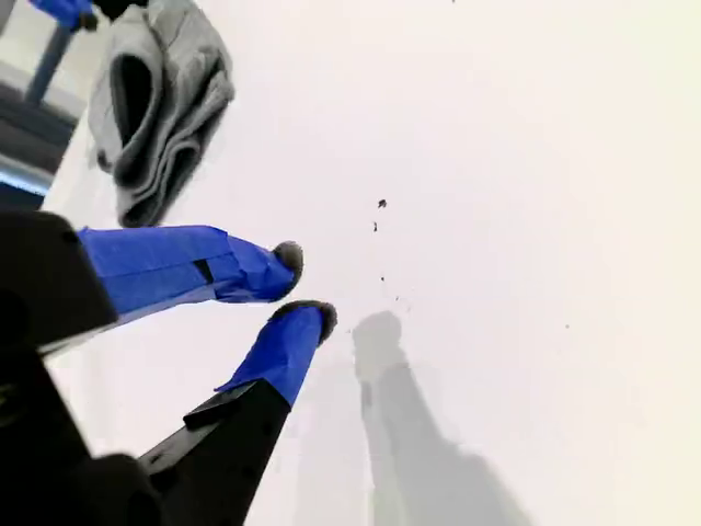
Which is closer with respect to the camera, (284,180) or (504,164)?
(504,164)

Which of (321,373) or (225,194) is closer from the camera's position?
(321,373)

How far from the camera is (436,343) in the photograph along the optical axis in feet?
0.451

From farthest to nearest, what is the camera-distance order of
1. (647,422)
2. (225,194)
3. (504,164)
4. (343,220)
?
(225,194)
(343,220)
(504,164)
(647,422)

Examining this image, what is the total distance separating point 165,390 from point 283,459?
0.107 meters

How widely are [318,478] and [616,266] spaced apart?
4.31 inches

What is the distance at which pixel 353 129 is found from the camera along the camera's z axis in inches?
7.43

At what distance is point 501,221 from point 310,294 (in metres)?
0.081

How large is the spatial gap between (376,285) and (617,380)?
77 millimetres

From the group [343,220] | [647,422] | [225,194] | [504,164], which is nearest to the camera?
[647,422]

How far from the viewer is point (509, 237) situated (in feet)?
0.422

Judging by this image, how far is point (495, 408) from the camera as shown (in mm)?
120

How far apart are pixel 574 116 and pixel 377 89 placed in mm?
79

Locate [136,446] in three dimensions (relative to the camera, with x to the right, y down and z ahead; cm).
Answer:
(-11.7, 9.9, 26.7)

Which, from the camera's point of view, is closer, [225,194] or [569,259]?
[569,259]

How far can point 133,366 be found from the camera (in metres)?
0.297

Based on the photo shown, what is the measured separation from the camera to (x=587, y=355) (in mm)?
109

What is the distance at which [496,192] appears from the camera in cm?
13.5

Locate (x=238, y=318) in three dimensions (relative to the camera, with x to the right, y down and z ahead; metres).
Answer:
(-0.052, 0.025, 0.222)

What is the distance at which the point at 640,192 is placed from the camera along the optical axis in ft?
0.354

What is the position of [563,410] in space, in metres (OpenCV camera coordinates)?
(0.046, 0.033, 0.109)

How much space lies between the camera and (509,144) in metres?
0.135

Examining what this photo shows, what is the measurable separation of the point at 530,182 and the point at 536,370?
0.157ft
